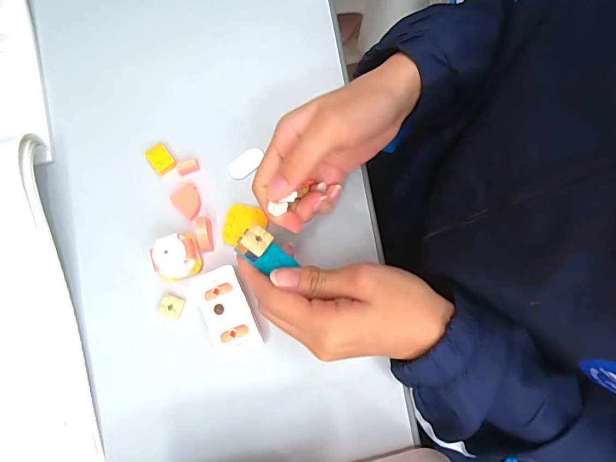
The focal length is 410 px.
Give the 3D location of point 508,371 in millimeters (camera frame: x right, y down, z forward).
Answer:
(125, 87, 259)

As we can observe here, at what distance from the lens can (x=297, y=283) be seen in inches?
10.31

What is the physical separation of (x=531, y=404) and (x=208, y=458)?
220mm

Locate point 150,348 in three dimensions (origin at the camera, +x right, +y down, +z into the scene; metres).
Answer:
(-0.119, 0.089, 0.314)

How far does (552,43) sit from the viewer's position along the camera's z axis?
223mm

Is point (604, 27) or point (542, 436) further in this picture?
point (542, 436)

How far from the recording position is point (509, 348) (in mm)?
261

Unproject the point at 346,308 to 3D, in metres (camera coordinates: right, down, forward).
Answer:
(0.023, 0.046, 0.245)

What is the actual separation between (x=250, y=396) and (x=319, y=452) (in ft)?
0.204

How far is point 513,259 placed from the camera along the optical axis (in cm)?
23.0

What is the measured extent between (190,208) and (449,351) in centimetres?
21.5

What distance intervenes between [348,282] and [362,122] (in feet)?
0.322

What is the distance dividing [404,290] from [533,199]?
0.284 ft

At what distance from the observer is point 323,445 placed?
295mm

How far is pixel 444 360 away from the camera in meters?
0.259

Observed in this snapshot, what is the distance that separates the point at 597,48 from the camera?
195 millimetres

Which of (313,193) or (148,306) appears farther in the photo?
(148,306)

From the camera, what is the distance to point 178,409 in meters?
0.305

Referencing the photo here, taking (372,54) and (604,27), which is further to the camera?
(372,54)

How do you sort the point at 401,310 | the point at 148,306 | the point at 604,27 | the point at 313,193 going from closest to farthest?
the point at 604,27, the point at 401,310, the point at 313,193, the point at 148,306

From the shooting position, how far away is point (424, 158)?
0.352 m

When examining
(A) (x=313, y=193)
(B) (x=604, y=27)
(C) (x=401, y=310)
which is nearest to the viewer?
(B) (x=604, y=27)

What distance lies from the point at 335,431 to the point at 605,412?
17.5cm
